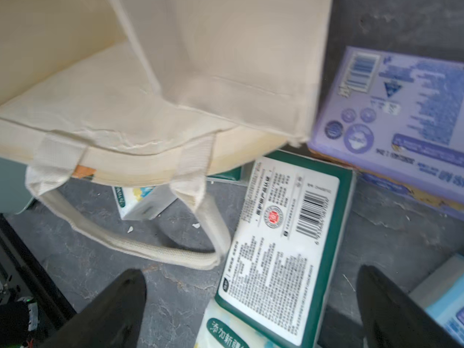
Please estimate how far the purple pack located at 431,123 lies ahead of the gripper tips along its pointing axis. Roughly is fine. About 10 centimeters.
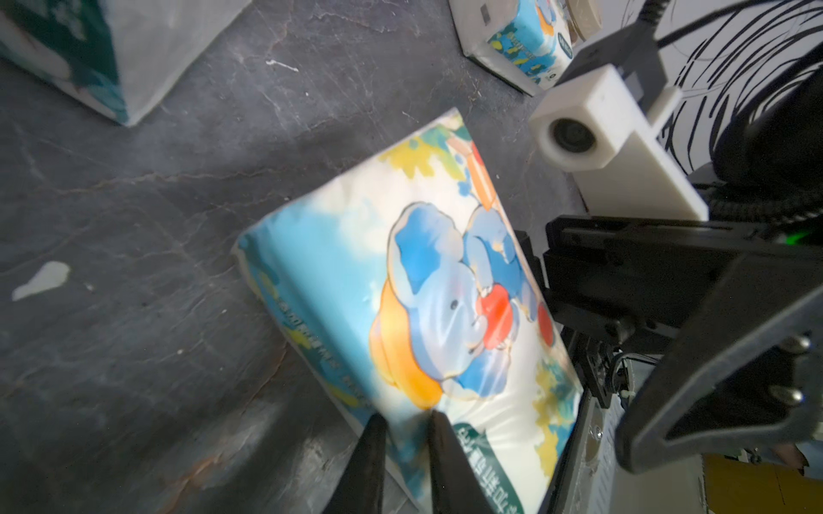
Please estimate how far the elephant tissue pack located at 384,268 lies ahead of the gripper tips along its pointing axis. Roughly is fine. About 1 centimeter.
